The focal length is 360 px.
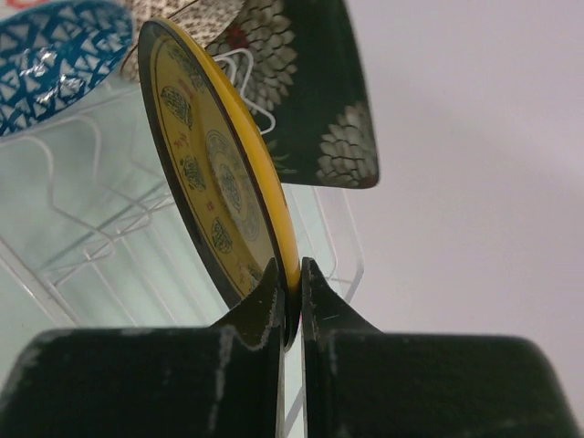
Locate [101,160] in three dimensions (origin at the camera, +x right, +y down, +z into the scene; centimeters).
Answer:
(-16.2, -4.6, 30.4)

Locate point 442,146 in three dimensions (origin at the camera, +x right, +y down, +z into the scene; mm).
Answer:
(186, -86, 447)

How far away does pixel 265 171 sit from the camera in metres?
0.11

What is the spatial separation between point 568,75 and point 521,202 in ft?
0.48

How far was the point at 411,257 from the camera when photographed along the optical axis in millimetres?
553

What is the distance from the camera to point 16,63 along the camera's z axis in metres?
0.19

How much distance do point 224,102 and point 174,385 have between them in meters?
0.09

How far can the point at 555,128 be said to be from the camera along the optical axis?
1.239 feet

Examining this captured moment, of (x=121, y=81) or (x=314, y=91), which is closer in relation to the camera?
(x=314, y=91)

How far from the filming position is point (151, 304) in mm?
340

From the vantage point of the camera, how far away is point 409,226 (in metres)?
0.53

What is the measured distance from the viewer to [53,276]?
270mm

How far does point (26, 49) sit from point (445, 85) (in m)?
0.39

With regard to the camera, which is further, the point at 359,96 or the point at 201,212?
the point at 359,96

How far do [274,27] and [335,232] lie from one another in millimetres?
381

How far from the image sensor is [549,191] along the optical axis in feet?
1.34

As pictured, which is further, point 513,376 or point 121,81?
point 121,81
